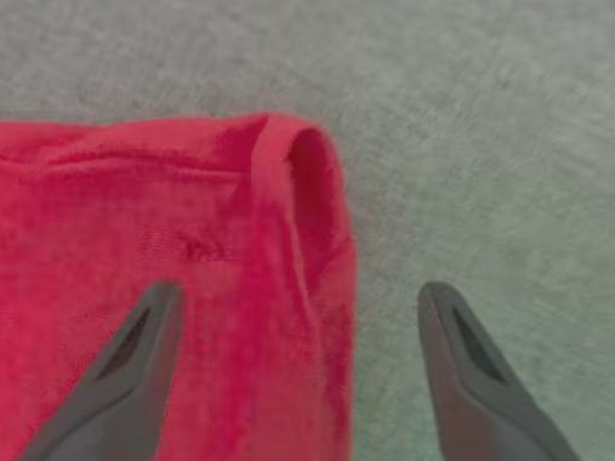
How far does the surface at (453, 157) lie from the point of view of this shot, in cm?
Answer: It's 12.6cm away.
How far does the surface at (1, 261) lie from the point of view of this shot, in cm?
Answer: It's 11.9cm away.
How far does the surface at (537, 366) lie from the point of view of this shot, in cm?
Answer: It's 12.5cm away.
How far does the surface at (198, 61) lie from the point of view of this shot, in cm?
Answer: It's 12.1cm away.
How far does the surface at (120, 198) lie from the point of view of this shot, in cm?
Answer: It's 12.1cm away.
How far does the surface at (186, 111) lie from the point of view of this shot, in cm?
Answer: It's 12.0cm away.
